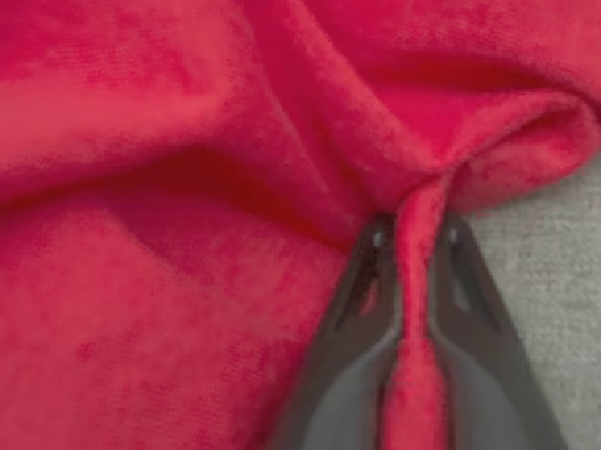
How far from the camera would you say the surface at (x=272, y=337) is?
9.2 cm

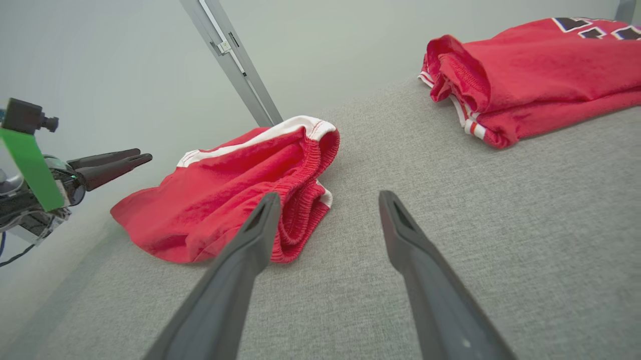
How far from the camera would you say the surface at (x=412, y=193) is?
19.3 cm

